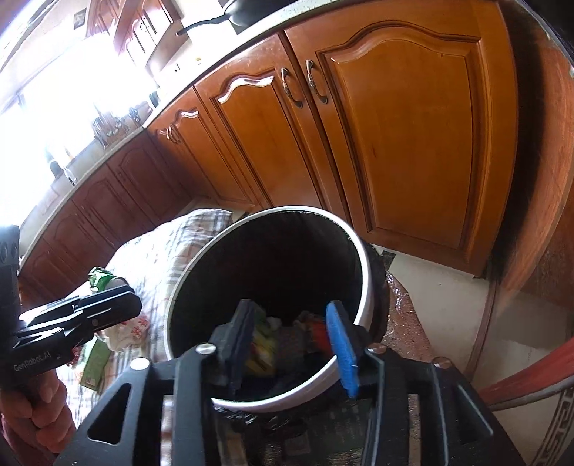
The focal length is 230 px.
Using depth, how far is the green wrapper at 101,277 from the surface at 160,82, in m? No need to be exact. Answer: The 3D distance between the green wrapper at 101,277 and the surface at 160,82 comes to 2.31 meters.
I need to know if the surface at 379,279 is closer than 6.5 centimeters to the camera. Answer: nope
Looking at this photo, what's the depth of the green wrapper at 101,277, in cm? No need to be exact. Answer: The range from the camera to the green wrapper at 101,277 is 26 centimeters.
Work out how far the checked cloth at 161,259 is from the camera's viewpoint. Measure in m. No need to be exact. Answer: From the lens, the checked cloth at 161,259 is about 0.31 meters away.
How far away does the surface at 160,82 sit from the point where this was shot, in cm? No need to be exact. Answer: The z-distance from the camera to the surface at 160,82 is 164 centimeters.
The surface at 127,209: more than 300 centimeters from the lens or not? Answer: nope
